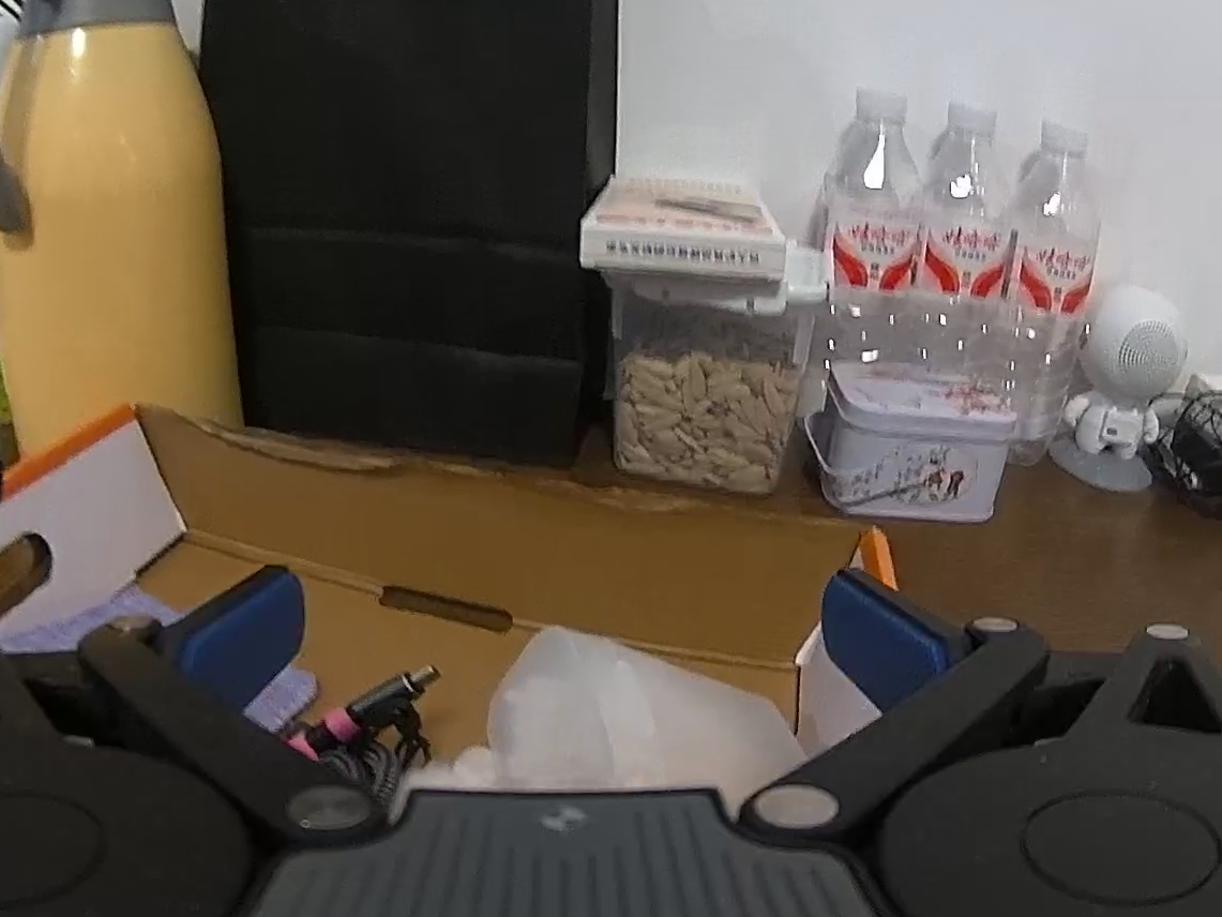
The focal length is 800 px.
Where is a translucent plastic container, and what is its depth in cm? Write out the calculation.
Pixel: (710, 359)
Endpoints: (614, 376), (803, 369)
Size in the image = sqrt((803 - 614)**2 + (376 - 369)**2) = 189 px
Real size ~ 10.2 cm
Depth = focal length * real size / size in the image = 800 * 10.2 / 189 = 43.2 cm
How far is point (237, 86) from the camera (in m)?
0.43
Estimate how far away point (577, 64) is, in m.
0.38
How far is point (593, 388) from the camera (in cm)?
46.1
